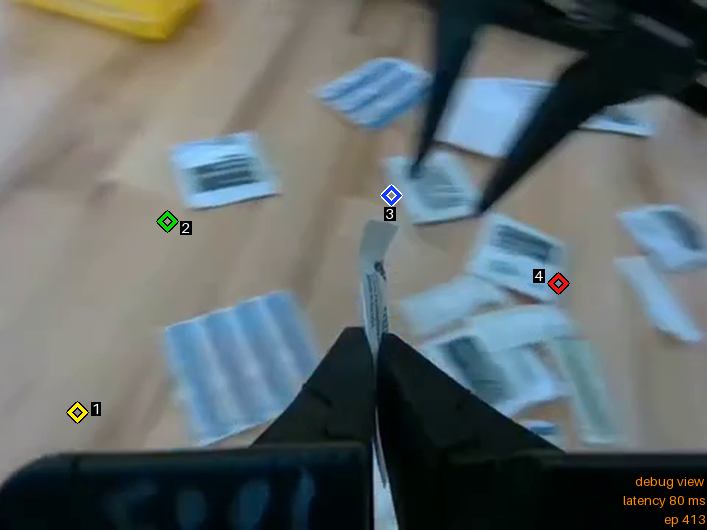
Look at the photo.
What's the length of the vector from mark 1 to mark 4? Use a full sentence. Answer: A straight line from mark 1 to mark 4 would be 0.256m long.
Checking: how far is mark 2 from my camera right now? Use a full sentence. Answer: Mark 2 sits 0.253m from the camera.
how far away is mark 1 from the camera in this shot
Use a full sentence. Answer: As far as I can tell, mark 1 is 0.189m from the camera.
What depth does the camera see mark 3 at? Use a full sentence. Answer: The picture puts mark 3 at a depth of 0.299m.
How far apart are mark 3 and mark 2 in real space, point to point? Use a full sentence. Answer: The distance from mark 3 to mark 2 is 0.134m.
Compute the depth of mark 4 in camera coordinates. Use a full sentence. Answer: From the viewpoint of this photo, mark 4 is 0.283m away.
